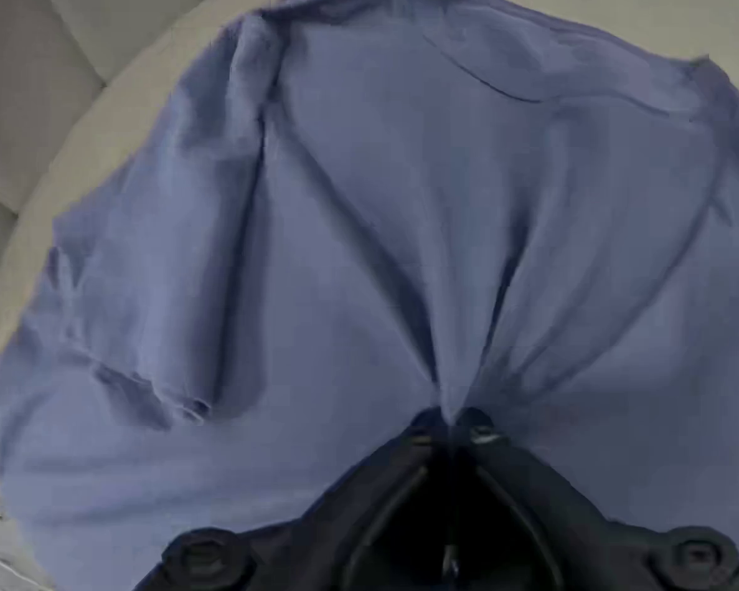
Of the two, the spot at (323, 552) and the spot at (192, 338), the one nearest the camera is the spot at (323, 552).
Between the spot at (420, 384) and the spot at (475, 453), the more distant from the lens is the spot at (420, 384).
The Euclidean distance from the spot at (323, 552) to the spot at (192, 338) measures 104 millimetres.
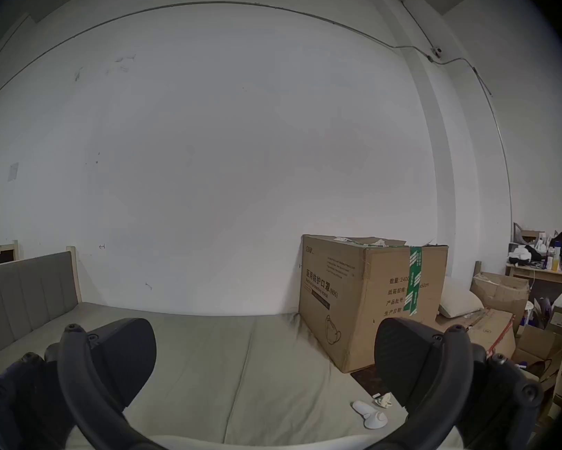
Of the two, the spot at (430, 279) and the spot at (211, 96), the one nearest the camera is the spot at (430, 279).
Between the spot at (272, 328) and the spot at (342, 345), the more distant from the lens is the spot at (272, 328).
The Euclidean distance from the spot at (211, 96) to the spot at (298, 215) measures 954 millimetres.
